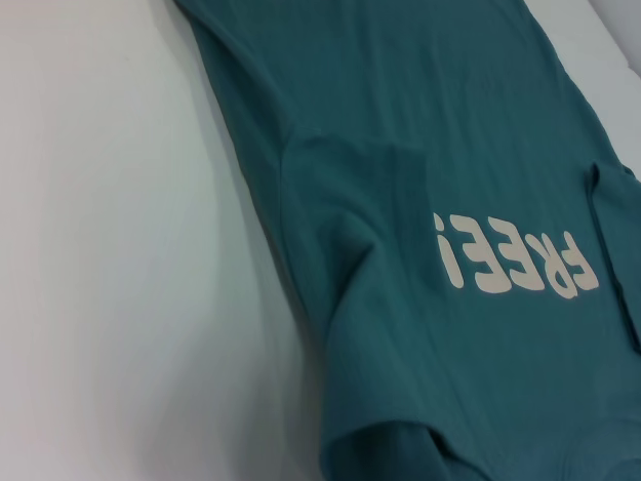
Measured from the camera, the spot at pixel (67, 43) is 11.2 in away.
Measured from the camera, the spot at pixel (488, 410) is 11.1 in away.
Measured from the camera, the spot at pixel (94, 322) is 8.6 in away.
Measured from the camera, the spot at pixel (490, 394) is 11.3 in away.
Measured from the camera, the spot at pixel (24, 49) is 10.5 in away.
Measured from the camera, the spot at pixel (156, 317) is 9.2 in away.
